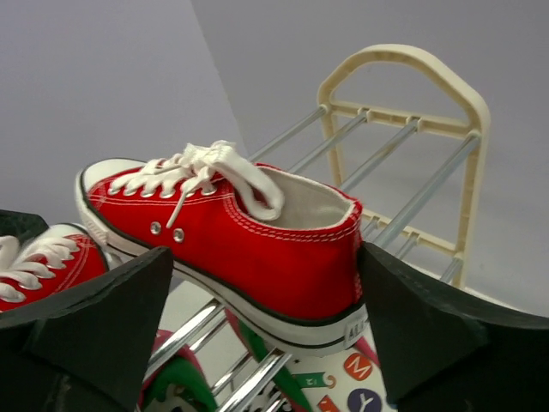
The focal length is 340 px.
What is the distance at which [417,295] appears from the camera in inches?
3.49

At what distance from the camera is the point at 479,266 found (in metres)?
0.513

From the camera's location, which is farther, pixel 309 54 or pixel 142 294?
pixel 309 54

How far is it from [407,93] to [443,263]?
0.301 m

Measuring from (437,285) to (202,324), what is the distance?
15.7cm

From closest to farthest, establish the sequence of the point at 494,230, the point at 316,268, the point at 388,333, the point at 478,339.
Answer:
the point at 478,339
the point at 388,333
the point at 316,268
the point at 494,230

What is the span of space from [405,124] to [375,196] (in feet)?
0.830

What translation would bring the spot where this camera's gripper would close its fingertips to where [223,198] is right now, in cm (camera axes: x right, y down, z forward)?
(-2.1, -2.4, 2.3)

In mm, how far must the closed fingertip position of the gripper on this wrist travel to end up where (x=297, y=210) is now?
32

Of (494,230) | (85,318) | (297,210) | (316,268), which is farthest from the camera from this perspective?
(494,230)

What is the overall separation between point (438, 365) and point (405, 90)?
0.384 m

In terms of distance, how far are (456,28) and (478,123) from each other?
132mm

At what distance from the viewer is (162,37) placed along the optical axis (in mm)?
589

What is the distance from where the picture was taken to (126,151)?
606 millimetres

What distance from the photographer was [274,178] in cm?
17.6

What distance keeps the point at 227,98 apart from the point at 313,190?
60.6 cm

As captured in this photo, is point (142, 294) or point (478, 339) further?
point (142, 294)

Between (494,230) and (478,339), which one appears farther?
(494,230)

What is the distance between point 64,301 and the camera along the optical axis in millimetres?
86

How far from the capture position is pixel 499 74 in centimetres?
34.0

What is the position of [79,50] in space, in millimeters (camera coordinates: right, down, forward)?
(-301, -242, 513)

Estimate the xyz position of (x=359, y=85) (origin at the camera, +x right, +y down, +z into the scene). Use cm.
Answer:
(11.1, -16.4, 44.9)

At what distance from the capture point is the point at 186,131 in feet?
2.214

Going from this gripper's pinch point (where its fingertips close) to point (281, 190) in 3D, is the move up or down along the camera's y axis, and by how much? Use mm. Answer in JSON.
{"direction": "up", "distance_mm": 29}

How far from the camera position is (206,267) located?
0.177 meters

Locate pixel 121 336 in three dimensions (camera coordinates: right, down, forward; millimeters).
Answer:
(-46, 38, 101)

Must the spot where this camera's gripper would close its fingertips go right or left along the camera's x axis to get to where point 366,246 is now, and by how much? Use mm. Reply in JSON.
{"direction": "right", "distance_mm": 43}
